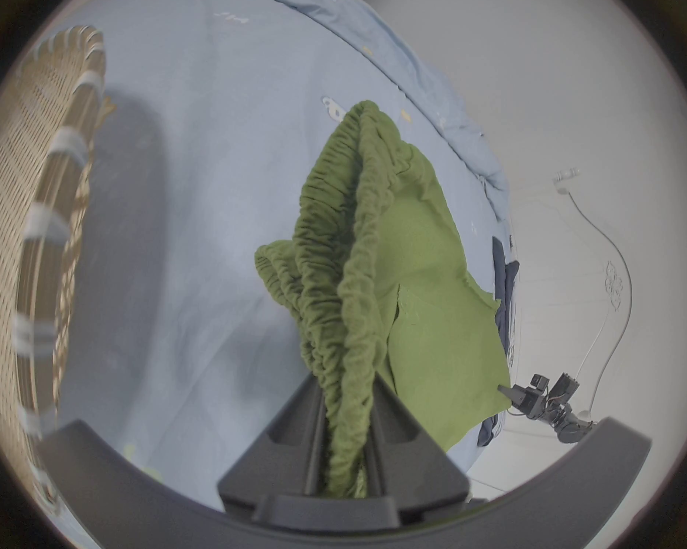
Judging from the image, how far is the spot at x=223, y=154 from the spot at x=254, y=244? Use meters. 0.068 meters
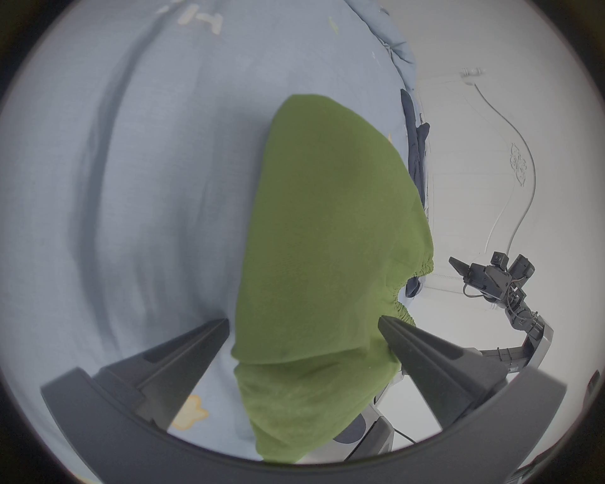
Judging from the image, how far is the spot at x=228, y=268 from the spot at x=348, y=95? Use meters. 0.224 meters
